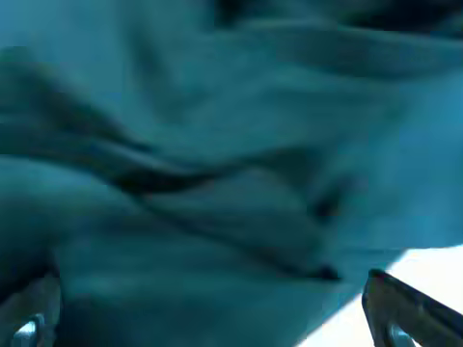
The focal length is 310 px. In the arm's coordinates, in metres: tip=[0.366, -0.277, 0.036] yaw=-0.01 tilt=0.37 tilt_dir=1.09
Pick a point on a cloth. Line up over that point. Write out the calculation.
Cloth: pixel (204, 152)
Where the gripper would land: (200, 254)
Error right in the image: about 0.001 m
Error up in the image: about 0.039 m
Image right, in the arm's axes = (cos(yaw), sin(yaw)) = (cos(-0.01), sin(-0.01)) = (1.000, -0.010)
Image up, in the arm's axes = (-sin(yaw), cos(yaw)) = (0.010, 1.000)
Move = error right * image right + error up * image up = 0.001 * (1.000, -0.010) + 0.039 * (0.010, 1.000) = (0.001, 0.039) m
Goal = tip + move = (0.366, -0.277) + (0.001, 0.039) = (0.367, -0.238) m
Length of the move = sqrt(0.001^2 + 0.039^2) = 0.039 m
Lined up before the move (within 0.02 m)? 0.039 >= 0.02, so no
